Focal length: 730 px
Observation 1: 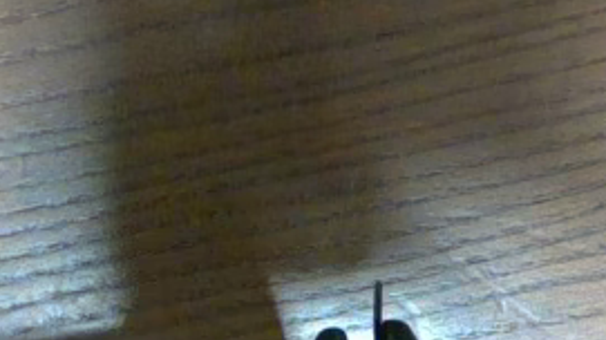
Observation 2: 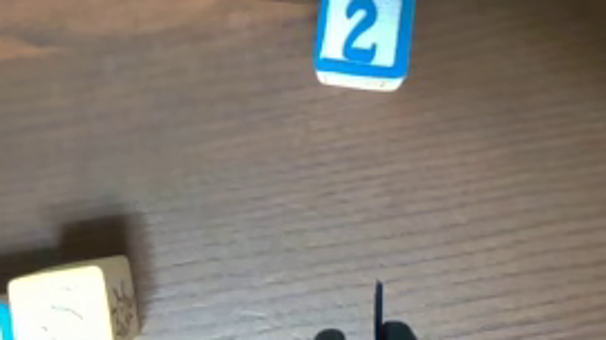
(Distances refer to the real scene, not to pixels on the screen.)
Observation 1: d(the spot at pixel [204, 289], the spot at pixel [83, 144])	0.03 m
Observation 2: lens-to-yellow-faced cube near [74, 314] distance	0.23 m
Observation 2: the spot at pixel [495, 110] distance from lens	0.26 m
